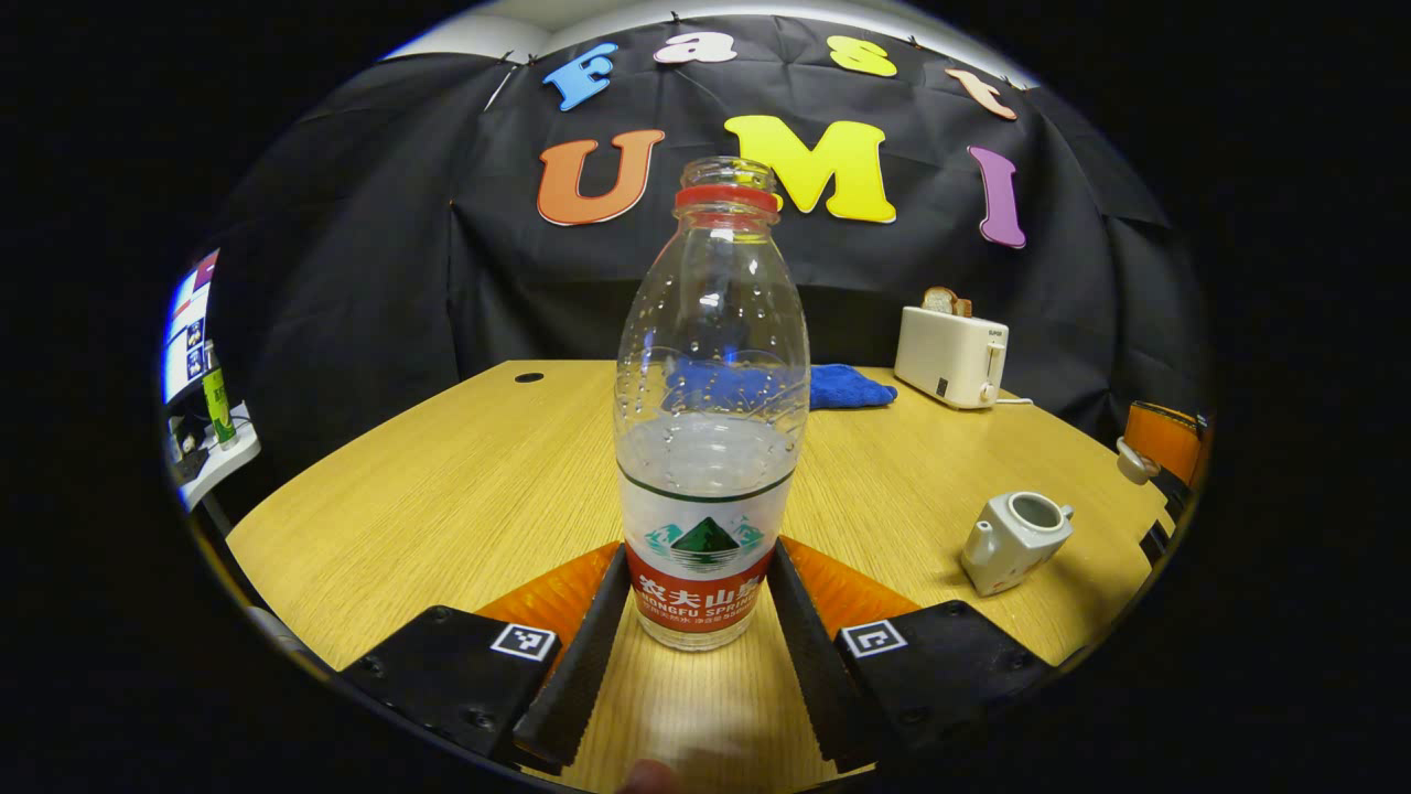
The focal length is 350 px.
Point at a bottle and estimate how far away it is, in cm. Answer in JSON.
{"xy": [712, 351], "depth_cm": 8.4}
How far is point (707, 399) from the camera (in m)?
0.087
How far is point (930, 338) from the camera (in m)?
0.470
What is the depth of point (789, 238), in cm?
56.9
